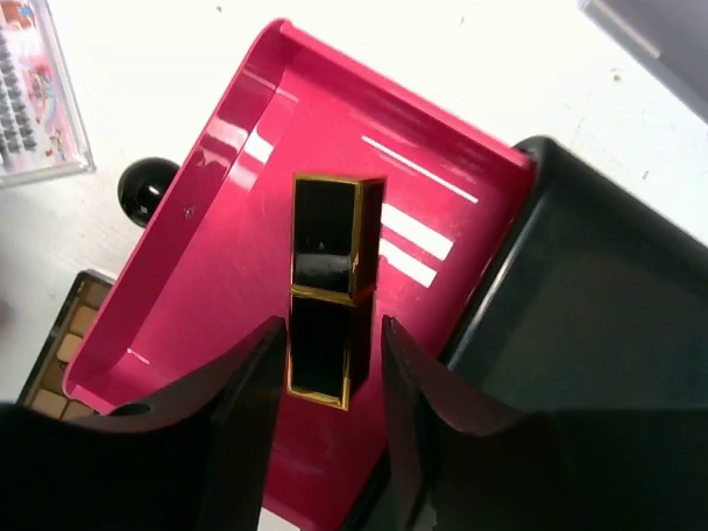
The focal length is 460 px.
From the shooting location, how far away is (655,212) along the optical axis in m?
0.175

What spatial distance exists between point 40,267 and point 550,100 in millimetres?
387

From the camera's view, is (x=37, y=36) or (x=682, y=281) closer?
(x=682, y=281)

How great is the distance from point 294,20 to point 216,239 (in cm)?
19.6

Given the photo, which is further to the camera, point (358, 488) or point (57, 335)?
point (57, 335)

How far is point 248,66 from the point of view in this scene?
193mm

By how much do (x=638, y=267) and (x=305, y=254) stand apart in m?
0.123

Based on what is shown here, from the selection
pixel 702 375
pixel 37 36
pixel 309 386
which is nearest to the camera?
pixel 309 386

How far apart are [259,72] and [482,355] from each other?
14.9cm

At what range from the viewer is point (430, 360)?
10.6 cm

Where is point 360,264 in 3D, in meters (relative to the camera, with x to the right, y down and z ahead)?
(0.002, 0.000, 0.145)

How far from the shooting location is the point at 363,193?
137mm

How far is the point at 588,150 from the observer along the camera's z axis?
361 mm

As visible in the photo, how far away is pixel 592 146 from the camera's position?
14.21 inches

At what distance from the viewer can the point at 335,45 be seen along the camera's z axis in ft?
1.063

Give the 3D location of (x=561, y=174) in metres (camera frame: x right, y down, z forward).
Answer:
(0.075, -0.033, 0.165)

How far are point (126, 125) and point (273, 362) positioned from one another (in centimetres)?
25.2

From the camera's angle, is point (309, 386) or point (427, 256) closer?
point (309, 386)

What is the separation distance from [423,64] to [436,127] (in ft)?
0.558

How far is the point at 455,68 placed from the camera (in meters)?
0.339

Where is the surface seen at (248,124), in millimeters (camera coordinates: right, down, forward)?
(-47, -63, 204)

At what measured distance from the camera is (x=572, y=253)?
0.536ft

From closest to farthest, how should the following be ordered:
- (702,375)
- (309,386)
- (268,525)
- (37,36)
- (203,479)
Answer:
(203,479) → (309,386) → (702,375) → (37,36) → (268,525)
